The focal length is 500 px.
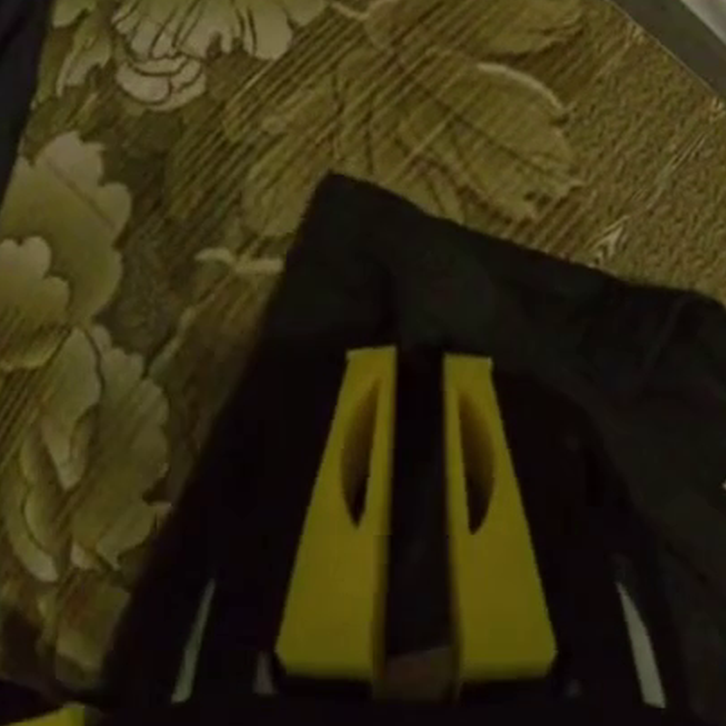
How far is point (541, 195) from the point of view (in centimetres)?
17.7

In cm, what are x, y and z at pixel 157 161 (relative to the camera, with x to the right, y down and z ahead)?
(-8.6, -8.2, 19.2)

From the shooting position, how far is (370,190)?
0.601 feet

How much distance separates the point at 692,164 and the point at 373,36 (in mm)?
143

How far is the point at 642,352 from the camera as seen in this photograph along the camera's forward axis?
0.17 m

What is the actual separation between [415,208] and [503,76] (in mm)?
67

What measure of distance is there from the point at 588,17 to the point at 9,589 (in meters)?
0.37

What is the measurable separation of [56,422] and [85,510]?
0.04 meters

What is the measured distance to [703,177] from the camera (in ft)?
0.56

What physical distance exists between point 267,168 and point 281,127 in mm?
18

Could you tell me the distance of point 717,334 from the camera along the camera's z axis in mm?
164

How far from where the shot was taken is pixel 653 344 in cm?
16.9

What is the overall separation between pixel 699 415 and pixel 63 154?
0.948 feet

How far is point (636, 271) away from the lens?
0.568ft

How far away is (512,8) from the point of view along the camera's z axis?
0.18m

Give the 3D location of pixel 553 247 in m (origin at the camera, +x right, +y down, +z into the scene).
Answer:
(0.071, -0.044, 0.176)

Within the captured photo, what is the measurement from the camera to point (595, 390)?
0.572 feet

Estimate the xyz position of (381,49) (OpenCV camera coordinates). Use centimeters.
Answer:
(0.4, -12.8, 18.4)
